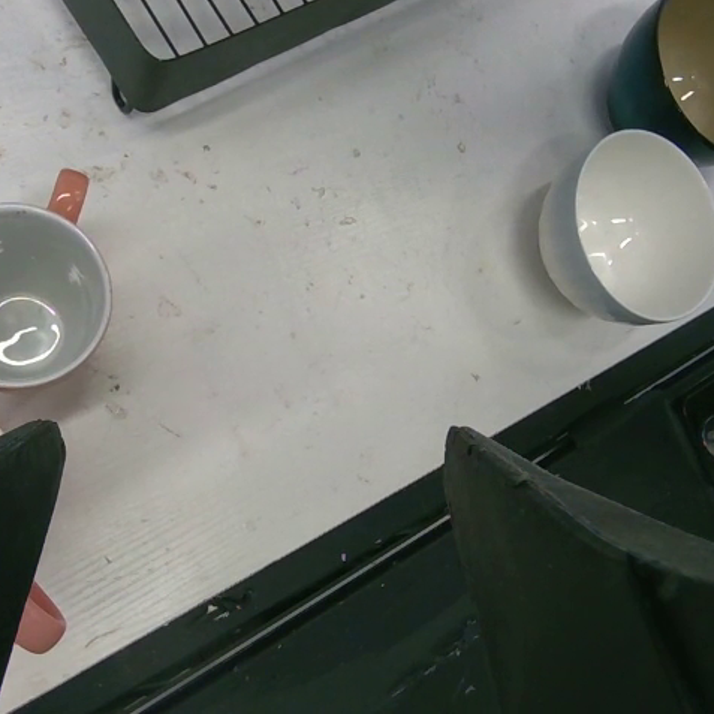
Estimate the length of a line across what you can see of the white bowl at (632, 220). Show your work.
Actual span ~ 11.9 cm
Opposite edges: (629, 130), (629, 324)
Span in the image = 324 - 130 = 194 px
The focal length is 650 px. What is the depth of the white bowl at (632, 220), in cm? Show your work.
Depth = focal length * actual span / span in the image = 650 * 11.9 / 194 = 39.9 cm
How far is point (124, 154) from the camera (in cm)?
34.5
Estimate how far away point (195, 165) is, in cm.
35.8
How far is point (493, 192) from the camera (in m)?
0.427
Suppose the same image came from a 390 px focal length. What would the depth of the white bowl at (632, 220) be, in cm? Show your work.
Depth = focal length * actual span / span in the image = 390 * 11.9 / 194 = 23.9 cm
